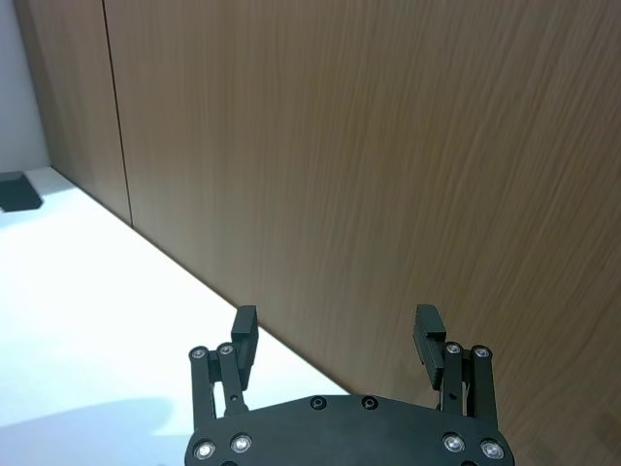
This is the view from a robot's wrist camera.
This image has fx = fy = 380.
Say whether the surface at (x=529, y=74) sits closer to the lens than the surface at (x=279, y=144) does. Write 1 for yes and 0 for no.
1
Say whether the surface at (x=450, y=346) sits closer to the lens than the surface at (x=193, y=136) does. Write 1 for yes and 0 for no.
1
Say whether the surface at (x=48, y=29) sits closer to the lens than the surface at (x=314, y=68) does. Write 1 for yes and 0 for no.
0
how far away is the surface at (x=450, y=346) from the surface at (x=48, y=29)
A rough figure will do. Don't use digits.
seventy-nine centimetres
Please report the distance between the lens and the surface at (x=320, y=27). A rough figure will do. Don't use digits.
thirty centimetres
